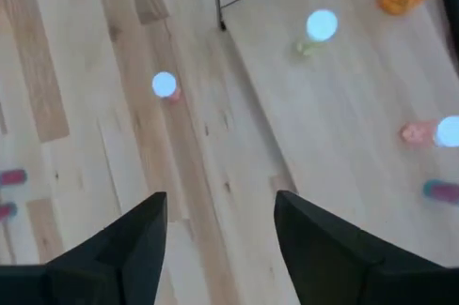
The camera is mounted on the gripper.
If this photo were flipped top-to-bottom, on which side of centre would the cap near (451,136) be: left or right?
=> right
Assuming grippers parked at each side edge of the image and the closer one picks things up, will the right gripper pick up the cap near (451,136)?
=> yes
